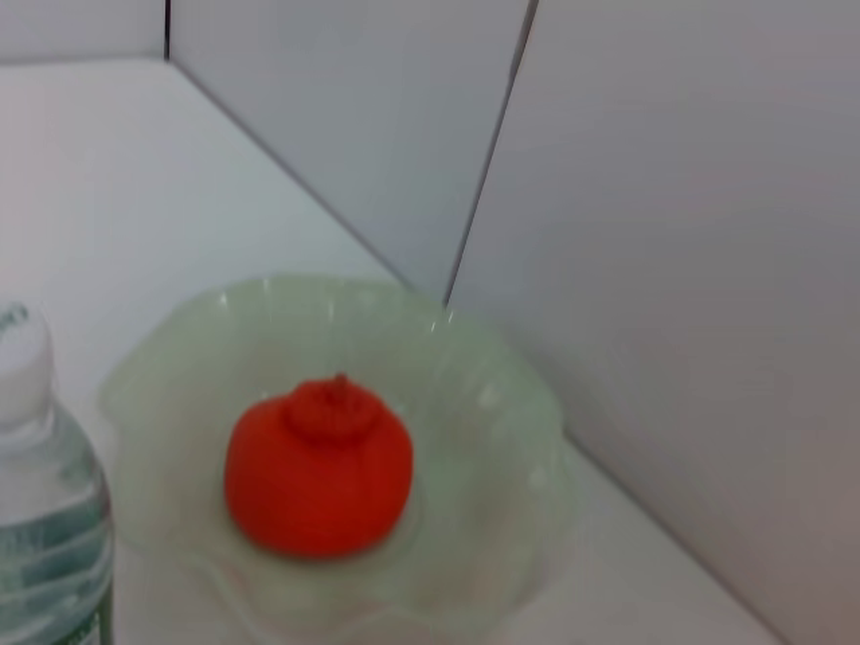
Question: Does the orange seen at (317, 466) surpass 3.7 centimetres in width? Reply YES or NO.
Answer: YES

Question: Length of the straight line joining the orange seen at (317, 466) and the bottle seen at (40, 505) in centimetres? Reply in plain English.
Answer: The actual distance between the orange seen at (317, 466) and the bottle seen at (40, 505) is close to 14.6 centimetres.

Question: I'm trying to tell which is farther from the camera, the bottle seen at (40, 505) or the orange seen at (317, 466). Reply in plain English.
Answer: Comparing how far the bottle seen at (40, 505) and the orange seen at (317, 466) are from the camera, the farther is the orange.

